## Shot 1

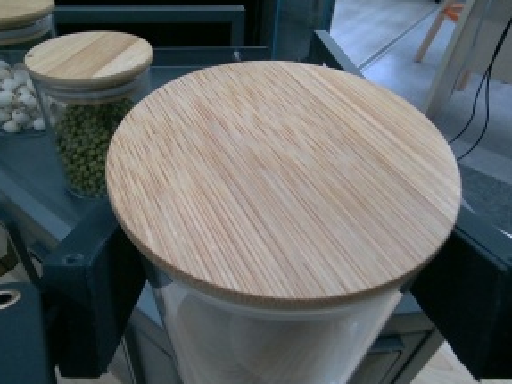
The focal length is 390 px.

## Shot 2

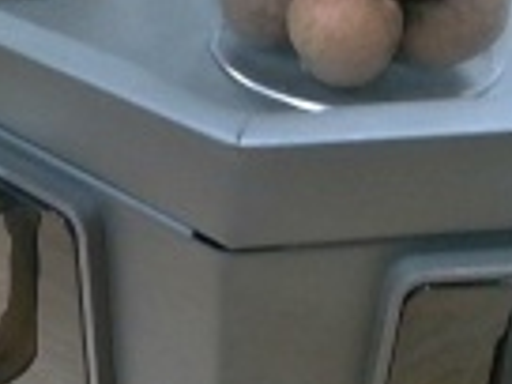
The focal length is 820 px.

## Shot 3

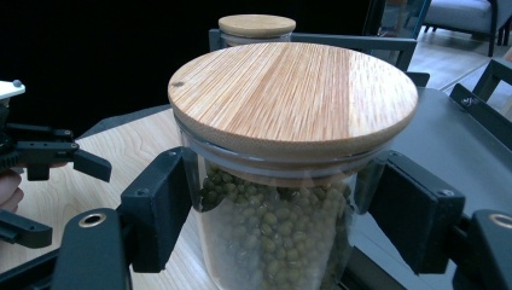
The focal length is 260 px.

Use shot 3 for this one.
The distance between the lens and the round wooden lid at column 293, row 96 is seven centimetres.
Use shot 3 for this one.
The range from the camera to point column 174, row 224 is eight centimetres.
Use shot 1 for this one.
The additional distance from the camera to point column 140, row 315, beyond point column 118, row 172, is ten centimetres.
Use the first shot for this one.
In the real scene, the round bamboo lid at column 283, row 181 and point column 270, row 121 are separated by two centimetres, point to point.
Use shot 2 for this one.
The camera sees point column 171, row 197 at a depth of fourteen centimetres.
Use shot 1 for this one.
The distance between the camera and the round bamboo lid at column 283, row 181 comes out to seven centimetres.
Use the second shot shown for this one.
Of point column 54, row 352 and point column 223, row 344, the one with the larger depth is point column 54, row 352.
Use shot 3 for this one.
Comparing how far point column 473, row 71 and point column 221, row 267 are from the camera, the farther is point column 473, row 71.
